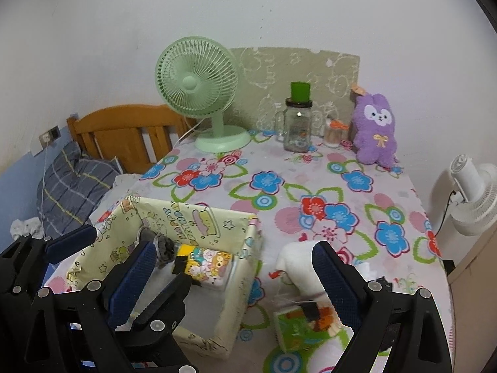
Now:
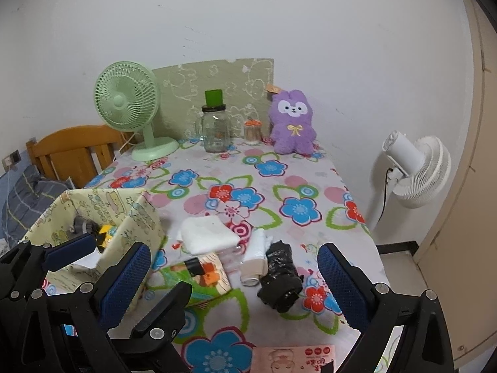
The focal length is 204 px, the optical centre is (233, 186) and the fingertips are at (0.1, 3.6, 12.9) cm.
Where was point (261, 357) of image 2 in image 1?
out of view
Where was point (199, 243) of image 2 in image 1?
[313, 282]
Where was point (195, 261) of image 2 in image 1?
[312, 306]
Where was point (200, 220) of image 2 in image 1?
[305, 247]
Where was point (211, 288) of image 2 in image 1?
[323, 332]
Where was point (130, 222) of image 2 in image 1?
[245, 266]
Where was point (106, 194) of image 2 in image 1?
[193, 212]
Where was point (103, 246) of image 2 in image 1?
[186, 274]
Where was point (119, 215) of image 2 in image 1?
[207, 236]
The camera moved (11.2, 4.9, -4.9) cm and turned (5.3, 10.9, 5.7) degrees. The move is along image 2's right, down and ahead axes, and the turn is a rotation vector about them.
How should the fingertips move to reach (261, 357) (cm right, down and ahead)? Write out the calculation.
Same point in image 1: out of view, so can't triangulate
Depth by eye ≈ 15.5 cm
Right of the camera ≈ 3.0 cm
Down from the camera ≈ 17.8 cm
Offset = (right, down, depth) − fingertips = (3.0, 17.8, 15.5) − (0.1, 3.6, 12.9) = (2.9, 14.2, 2.6) cm
Is that point where the fingertips would close? no
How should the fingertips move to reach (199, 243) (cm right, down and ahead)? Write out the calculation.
Same point in image 1: (313, 282)
Lens distortion: too large to triangulate
Depth by eye ≈ 26.8 cm
Right of the camera ≈ -4.7 cm
Down from the camera ≈ 7.8 cm
Offset = (right, down, depth) − fingertips = (-4.7, 7.8, 26.8) − (0.1, 3.6, 12.9) = (-4.8, 4.2, 13.9) cm
Is that point where the fingertips would close? no
